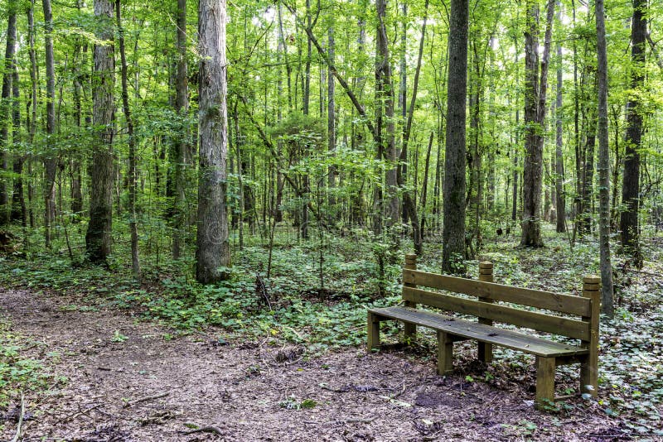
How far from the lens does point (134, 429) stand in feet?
10.8

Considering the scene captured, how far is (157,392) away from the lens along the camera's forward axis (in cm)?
412

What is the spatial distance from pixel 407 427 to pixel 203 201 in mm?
6051

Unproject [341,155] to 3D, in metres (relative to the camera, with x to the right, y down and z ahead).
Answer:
(0.18, -1.21, 7.65)

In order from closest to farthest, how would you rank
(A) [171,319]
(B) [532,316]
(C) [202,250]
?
(B) [532,316] < (A) [171,319] < (C) [202,250]

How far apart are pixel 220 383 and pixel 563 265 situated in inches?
365

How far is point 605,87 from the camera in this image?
609 cm

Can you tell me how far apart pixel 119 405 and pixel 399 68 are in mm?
20844

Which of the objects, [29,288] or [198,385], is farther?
[29,288]

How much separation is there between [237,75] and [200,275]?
5.05 meters

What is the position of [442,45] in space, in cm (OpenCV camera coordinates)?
(468, -742, 1758)

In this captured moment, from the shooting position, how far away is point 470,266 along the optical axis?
8633 mm

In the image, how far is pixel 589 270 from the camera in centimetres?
926

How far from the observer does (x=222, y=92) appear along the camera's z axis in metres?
8.21

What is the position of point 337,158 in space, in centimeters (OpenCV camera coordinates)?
(11, -114, 756)

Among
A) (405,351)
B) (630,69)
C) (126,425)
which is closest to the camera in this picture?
(126,425)

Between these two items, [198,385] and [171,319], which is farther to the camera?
[171,319]

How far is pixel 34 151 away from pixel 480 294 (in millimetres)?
8752

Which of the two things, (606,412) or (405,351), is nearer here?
(606,412)

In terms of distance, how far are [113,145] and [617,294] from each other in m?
10.5

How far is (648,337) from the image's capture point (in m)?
5.26

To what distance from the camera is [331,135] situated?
1655 cm

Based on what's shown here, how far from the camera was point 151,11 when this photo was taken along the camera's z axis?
38.5ft
